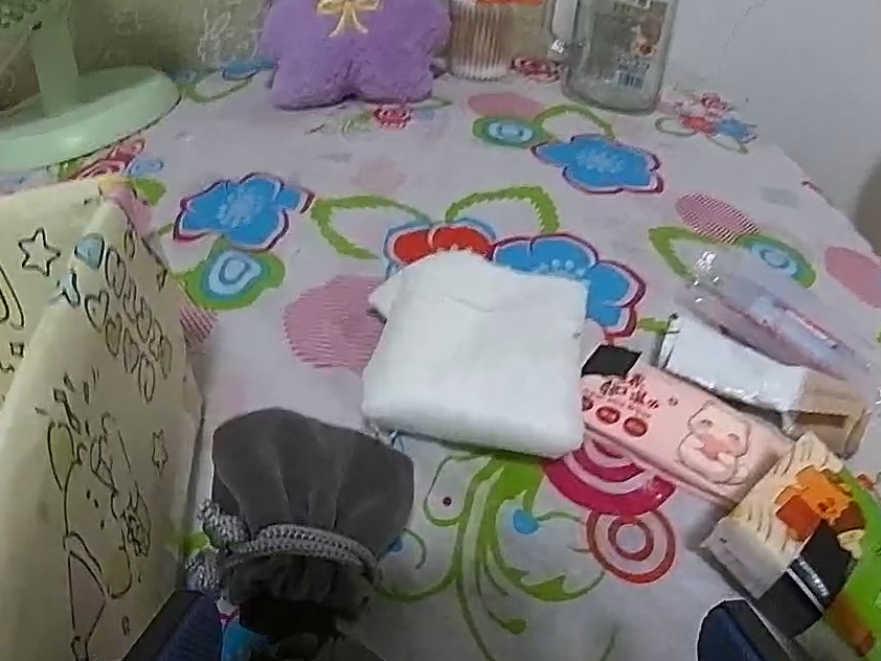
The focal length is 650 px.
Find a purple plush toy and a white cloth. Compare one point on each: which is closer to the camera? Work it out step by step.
Purple plush toy: pixel (353, 23), depth ≈ 38.3 cm
White cloth: pixel (480, 354), depth ≈ 21.5 cm
Compare the depths: 21.5 < 38.3
Closer: white cloth
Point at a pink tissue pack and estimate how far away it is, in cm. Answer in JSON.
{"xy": [660, 419], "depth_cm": 22.0}
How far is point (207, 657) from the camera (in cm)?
10.3
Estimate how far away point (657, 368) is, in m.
0.238
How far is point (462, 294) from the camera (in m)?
0.236
